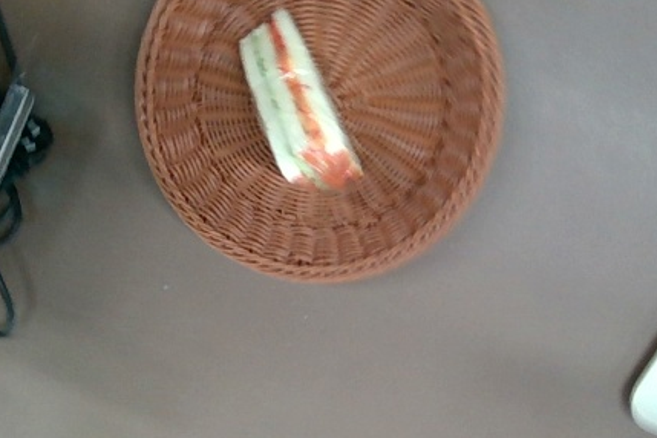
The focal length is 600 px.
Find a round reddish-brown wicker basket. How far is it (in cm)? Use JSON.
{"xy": [431, 62], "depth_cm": 50.0}
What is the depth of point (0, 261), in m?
0.59
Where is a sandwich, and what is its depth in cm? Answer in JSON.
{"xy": [296, 103], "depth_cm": 43.1}
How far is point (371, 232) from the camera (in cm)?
53.1
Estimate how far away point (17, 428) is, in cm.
64.5
